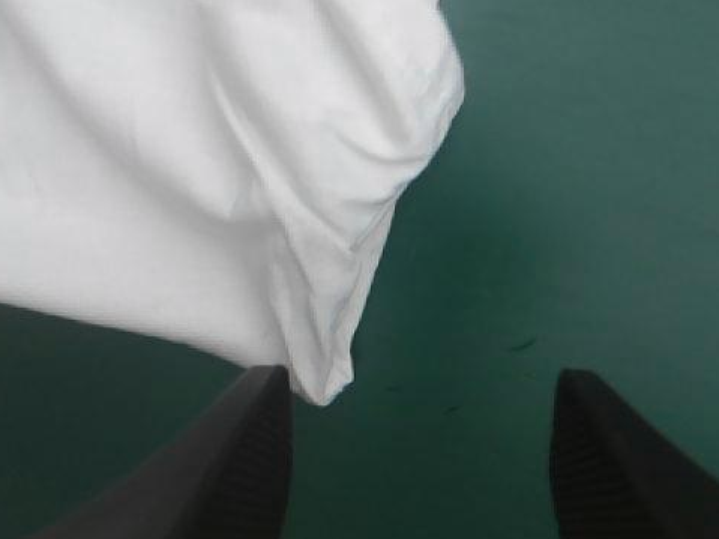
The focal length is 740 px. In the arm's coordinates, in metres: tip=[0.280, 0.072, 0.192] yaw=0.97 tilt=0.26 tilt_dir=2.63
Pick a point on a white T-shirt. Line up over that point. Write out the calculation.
White T-shirt: pixel (194, 95)
Where the gripper would land: (426, 294)
Gap right in the picture ≈ -0.070 m
Gap up in the picture ≈ 0.059 m
Picture right, in the arm's axes = (cos(yaw), sin(yaw)) = (cos(0.97), sin(0.97)) = (0.565, 0.825)
Picture up, in the arm's axes = (-sin(yaw), cos(yaw)) = (-0.825, 0.565)
Move = gap right · picture right + gap up · picture up = -0.070 · (0.565, 0.825) + 0.059 · (-0.825, 0.565) = (-0.088, -0.024) m
Goal = tip + move = (0.280, 0.072) + (-0.088, -0.024) = (0.192, 0.048) m
Distance to move = √((-0.088)² + (-0.024)²) = 0.091 m
Lined up before moving (within 0.02 m)? 0.091 ≥ 0.02, so no
